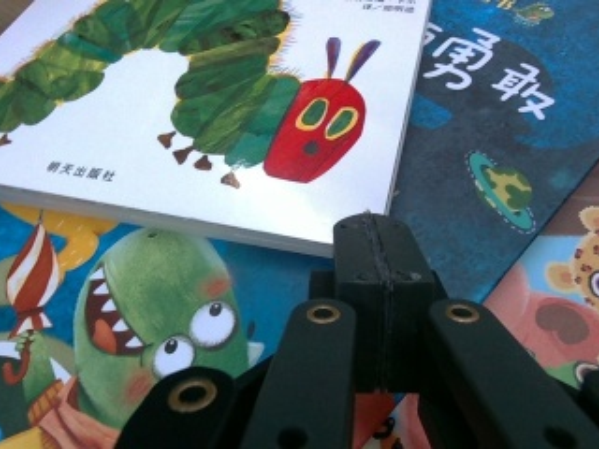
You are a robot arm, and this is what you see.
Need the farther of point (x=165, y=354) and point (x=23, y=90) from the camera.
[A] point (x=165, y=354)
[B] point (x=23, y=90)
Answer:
[B] point (x=23, y=90)
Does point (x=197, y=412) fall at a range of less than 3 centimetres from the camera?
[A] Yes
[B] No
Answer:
[B] No
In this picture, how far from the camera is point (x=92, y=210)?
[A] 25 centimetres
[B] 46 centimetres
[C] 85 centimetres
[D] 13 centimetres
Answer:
[D] 13 centimetres
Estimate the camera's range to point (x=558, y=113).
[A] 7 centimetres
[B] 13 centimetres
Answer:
[B] 13 centimetres
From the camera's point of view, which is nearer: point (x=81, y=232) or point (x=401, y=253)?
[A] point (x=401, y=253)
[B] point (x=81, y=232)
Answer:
[A] point (x=401, y=253)
